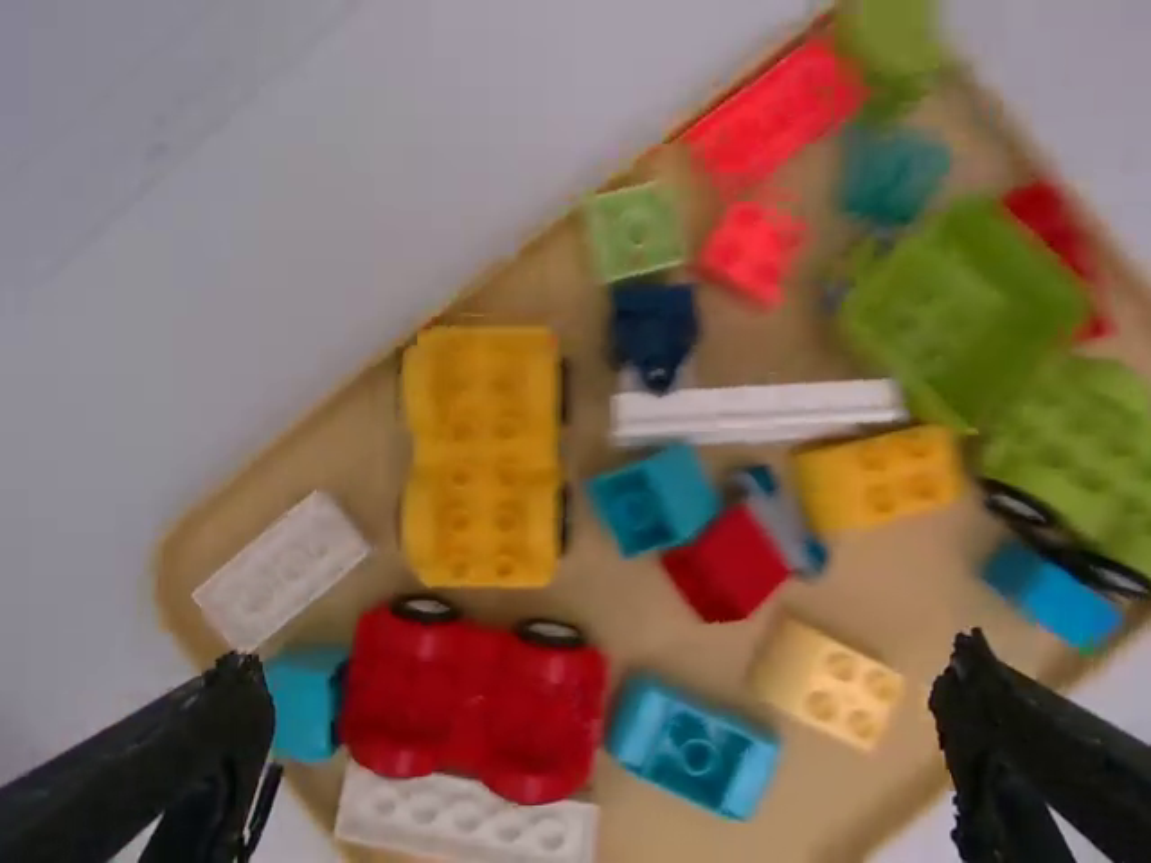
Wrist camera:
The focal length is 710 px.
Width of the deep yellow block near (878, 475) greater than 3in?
No.
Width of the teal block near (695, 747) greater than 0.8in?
Yes.
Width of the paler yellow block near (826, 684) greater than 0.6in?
Yes.
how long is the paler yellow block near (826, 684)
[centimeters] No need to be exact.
5cm.
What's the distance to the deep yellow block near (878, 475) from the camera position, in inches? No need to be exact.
11in.
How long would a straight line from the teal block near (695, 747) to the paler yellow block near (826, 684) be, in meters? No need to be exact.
0.06m.
